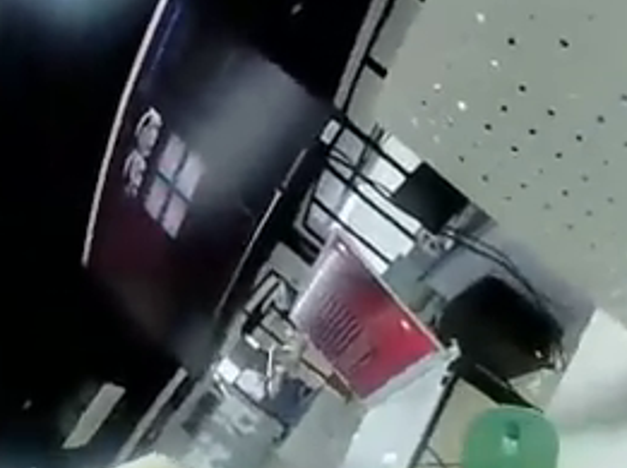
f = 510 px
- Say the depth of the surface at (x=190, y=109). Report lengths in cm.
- 71.9 centimeters
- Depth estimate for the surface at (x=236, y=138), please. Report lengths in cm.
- 69.6 centimeters
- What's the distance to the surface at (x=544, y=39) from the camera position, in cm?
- 27.1 centimeters
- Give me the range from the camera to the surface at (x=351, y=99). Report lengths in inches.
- 212.5 inches
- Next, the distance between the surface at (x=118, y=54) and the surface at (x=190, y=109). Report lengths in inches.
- 88.1 inches
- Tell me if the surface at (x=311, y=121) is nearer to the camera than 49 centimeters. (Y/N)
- N
